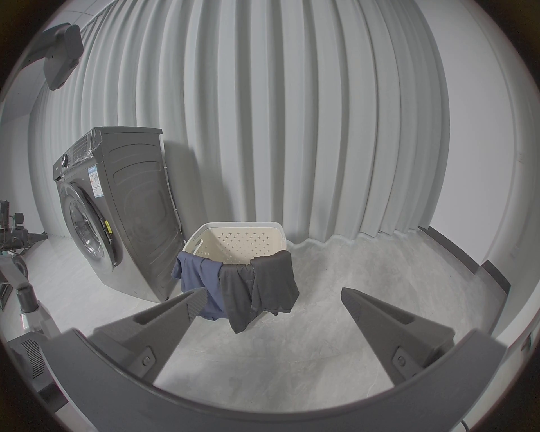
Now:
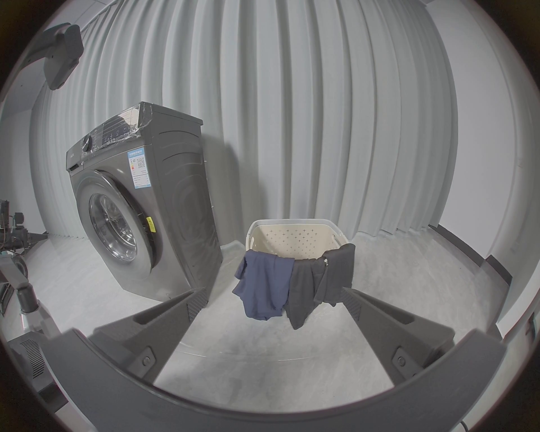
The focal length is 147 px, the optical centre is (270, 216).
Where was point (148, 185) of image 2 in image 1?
[102, 195]
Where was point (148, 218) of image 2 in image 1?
[106, 221]
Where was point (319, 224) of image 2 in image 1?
[269, 228]
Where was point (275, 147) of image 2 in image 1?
[233, 149]
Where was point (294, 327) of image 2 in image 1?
[235, 331]
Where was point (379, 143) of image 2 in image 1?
[352, 138]
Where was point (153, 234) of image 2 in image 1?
[111, 235]
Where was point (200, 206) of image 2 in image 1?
[159, 210]
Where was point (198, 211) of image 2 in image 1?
[156, 214]
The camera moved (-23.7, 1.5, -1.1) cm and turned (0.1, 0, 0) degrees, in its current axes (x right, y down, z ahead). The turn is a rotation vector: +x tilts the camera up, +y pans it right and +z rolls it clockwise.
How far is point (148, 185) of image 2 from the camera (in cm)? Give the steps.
Same point in image 1: (102, 195)
Lens distortion: too large to triangulate
Depth ≈ 33.2 cm
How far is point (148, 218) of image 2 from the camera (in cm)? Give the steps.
Same point in image 1: (106, 221)
Lens distortion: too large to triangulate
Depth ≈ 37.6 cm
